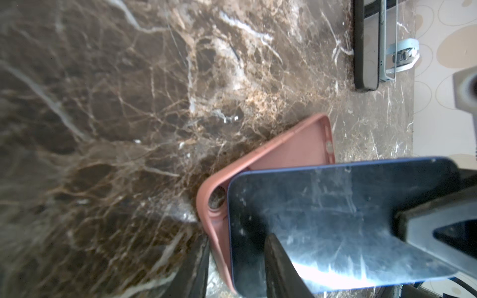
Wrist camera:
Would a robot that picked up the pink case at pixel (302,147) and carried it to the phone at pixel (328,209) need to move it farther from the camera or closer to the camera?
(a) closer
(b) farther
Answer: a
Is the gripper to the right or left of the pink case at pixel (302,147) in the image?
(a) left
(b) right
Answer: a
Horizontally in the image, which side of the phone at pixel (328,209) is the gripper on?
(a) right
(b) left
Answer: b
